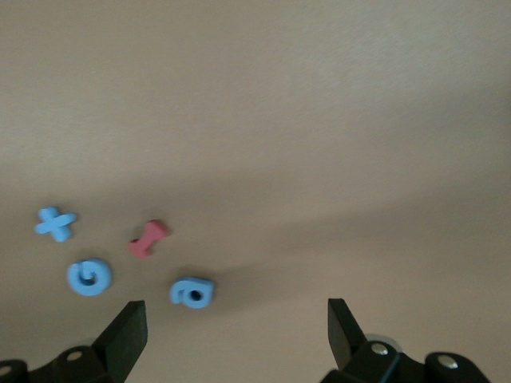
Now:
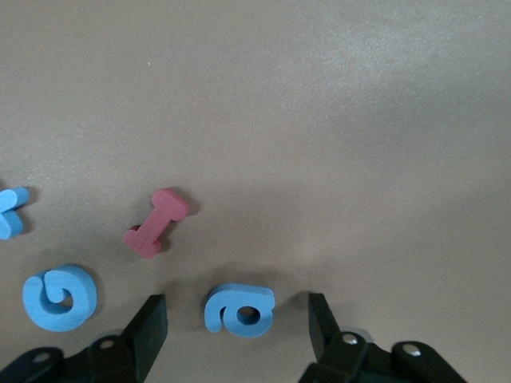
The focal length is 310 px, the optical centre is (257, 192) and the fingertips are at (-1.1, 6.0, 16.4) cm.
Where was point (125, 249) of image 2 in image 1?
[128, 252]
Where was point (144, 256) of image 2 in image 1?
[138, 257]
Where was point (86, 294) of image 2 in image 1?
[104, 276]
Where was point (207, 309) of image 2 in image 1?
[172, 290]
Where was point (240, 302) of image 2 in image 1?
[192, 288]
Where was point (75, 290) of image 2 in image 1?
[98, 273]
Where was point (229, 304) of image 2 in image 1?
[185, 288]
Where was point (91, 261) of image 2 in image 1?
[109, 257]
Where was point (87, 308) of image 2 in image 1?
[105, 283]
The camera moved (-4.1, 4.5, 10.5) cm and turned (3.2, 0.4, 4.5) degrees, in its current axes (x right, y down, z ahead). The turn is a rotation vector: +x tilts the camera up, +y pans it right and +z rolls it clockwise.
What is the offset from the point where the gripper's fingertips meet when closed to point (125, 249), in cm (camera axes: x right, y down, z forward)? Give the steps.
Same point in image 1: (128, 252)
Lens distortion: small
Without the rotation = (128, 252) rotated by (-3.2, -0.4, -4.5) degrees = (130, 281)
Disparity in y = 281 - 249 = 32 px
Pixels from centre = 281 - 192 = 89 px
Depth = (focal length * move down - pixels from centre * move ahead) / disparity = (310 * 4.5 - 89 * 10.5) / 32 = (1395 - 934.5) / 32 = 460.5 / 32 = 14.4 cm
Right of the camera = (x - centre x) * depth / focal length = (125 - 257) * 14.4 / 310 = -6.1 cm
Down from the camera = (y - centre y) * depth / focal length = (249 - 192) * 14.4 / 310 = 2.6 cm
From the fingertips = (right, down, depth) - fingertips = (-6.1, 2.6, 14.4) - (-1.1, 6.0, 16.4) = (-5.0, -3.4, -2.0) cm
Between the fingers? no
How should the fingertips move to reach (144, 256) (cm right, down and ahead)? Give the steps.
Same point in image 1: (138, 257)
Lens distortion: small
Without the rotation = (138, 257) rotated by (-3.2, -0.4, -4.5) degrees = (140, 285)
Disparity in y = 285 - 256 = 29 px
Pixels from centre = 285 - 192 = 93 px
Depth = (focal length * move down - pixels from centre * move ahead) / disparity = (310 * 4.5 - 93 * 10.5) / 29 = (1395 - 976.5) / 29 = 418.5 / 29 = 14.4 cm
Right of the camera = (x - centre x) * depth / focal length = (144 - 257) * 14.4 / 310 = -5.2 cm
Down from the camera = (y - centre y) * depth / focal length = (256 - 192) * 14.4 / 310 = 3.0 cm
From the fingertips = (right, down, depth) - fingertips = (-5.2, 3.0, 14.4) - (-1.1, 6.0, 16.4) = (-4.1, -3.0, -2.0) cm
Between the fingers? no
